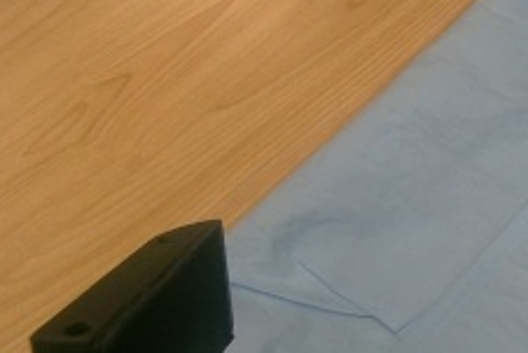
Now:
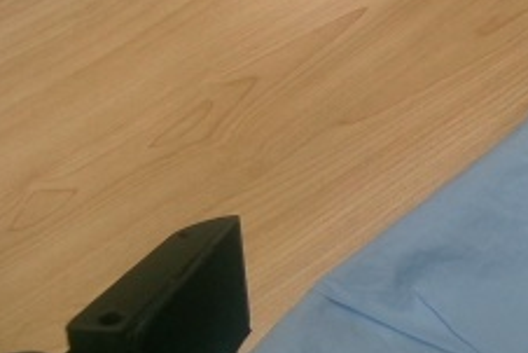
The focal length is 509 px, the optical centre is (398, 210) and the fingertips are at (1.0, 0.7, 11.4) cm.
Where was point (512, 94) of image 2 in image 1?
[384, 60]
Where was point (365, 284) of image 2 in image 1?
[243, 256]
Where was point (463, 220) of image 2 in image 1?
[335, 183]
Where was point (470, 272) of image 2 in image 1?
[347, 232]
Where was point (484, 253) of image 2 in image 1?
[360, 212]
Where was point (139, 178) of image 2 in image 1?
[15, 187]
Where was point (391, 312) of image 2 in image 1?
[270, 280]
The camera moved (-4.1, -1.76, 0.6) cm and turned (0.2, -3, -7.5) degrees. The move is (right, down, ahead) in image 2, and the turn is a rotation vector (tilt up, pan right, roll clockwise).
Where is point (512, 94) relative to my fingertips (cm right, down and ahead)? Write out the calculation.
Match in image 1: (384, 60)
Lens distortion: small
Without the rotation = (384, 60) rotated by (-0.2, 3, 7.5) degrees = (430, 63)
Shift in x = 430 - 512 = -82 px
Pixels from centre = 430 - 398 = 32 px
Depth = (focal length × move right - pixels from centre × move ahead) / shift = (509 × (-4.1) - 32 × 0.6) / (-82) = (-2086.9 - 19.2) / (-82) = -2106.1 / (-82) = 25.7 cm
Right of the camera = (x - centre x) × depth / focal length = (512 - 398) × 25.7 / 509 = 5.8 cm
Down from the camera = (y - centre y) × depth / focal length = (94 - 210) × 25.7 / 509 = -5.9 cm
From the fingertips = (right, down, depth) - fingertips = (5.8, -5.9, 25.7) - (1.0, 0.7, 11.4) = (4.8, -6.6, 14.3) cm
Is that point where the fingertips would close? no
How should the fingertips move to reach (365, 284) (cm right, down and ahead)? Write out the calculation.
Match in image 1: (243, 256)
Lens distortion: small
Without the rotation = (243, 256) rotated by (-0.2, 3, 7.5) degrees = (267, 238)
Shift in x = 267 - 365 = -98 px
Pixels from centre = 267 - 398 = -131 px
Depth = (focal length × move right - pixels from centre × move ahead) / shift = (509 × (-4.1) - (-131) × 0.6) / (-98) = (-2086.9 - (-78.6)) / (-98) = -2008.3 / (-98) = 20.5 cm
Right of the camera = (x - centre x) × depth / focal length = (365 - 398) × 20.5 / 509 = -1.3 cm
Down from the camera = (y - centre y) × depth / focal length = (284 - 210) × 20.5 / 509 = 3.0 cm
From the fingertips = (right, down, depth) - fingertips = (-1.3, 3.0, 20.5) - (1.0, 0.7, 11.4) = (-2.3, 2.3, 9.1) cm
Is that point where the fingertips would close? no
